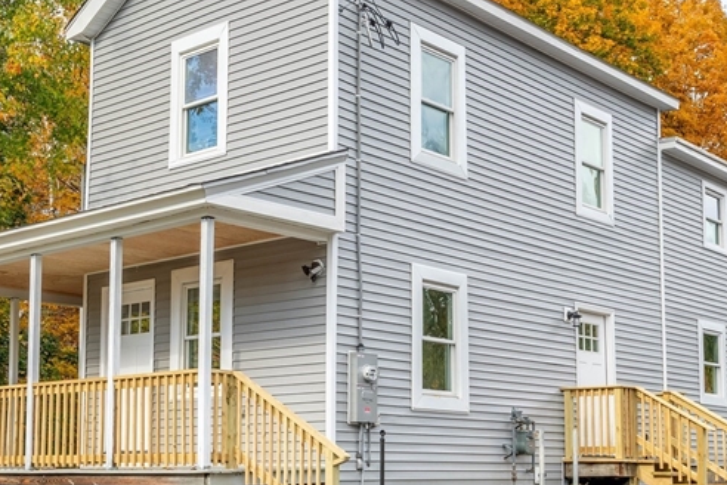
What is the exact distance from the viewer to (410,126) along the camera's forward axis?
14958 millimetres

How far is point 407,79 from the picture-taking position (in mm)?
15057

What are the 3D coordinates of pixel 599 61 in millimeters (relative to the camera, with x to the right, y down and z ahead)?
(3450, -2646, 18124)

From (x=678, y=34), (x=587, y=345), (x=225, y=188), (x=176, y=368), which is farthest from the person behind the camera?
(x=678, y=34)

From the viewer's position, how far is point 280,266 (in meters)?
14.0

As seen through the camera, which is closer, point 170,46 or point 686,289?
point 170,46

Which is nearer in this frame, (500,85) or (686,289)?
(500,85)

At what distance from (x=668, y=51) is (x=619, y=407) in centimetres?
1707

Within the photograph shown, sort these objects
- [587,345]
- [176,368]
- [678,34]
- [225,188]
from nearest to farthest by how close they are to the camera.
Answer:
1. [225,188]
2. [176,368]
3. [587,345]
4. [678,34]

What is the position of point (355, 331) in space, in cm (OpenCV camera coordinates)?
(-9, 99, 1366)

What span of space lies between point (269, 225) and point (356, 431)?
2.53m

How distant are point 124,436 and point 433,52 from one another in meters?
6.19

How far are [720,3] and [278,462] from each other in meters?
27.6

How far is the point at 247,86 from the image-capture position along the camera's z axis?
15.1 m

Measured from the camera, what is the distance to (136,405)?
13.1 m

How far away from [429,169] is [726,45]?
20.0m

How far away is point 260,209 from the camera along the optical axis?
40.6 feet

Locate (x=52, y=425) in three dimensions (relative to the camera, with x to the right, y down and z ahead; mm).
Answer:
(-3521, 2068, 14033)

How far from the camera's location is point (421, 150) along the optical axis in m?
15.1

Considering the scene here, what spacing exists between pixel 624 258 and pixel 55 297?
842cm

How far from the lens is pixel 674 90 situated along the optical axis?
106ft

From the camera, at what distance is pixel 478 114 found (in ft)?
52.6

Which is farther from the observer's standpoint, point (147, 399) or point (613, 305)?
point (613, 305)
